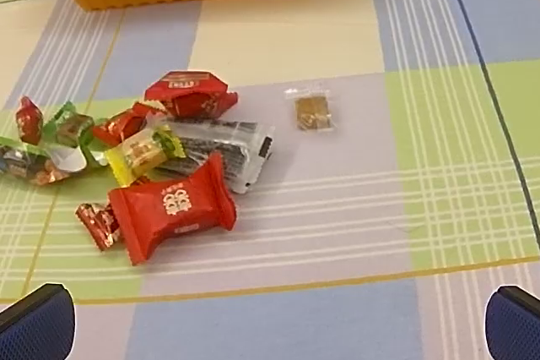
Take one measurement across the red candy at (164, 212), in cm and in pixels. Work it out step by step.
Actual size ~ 6.4 cm
Opposite edges: (122, 228), (227, 189)
Apparent size = sqrt((227 - 122)**2 + (228 - 189)**2) = 112 px
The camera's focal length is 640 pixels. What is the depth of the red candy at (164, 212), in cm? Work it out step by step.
Distance from the camera = focal length * actual size / apparent size = 640 * 6.4 / 112 = 36.6 cm
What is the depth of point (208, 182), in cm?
35.7
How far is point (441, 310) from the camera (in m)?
0.306
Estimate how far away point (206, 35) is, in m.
0.509
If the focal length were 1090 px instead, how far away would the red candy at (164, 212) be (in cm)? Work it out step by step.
Distance from the camera = focal length * actual size / apparent size = 1090 * 6.4 / 112 = 62.3 cm
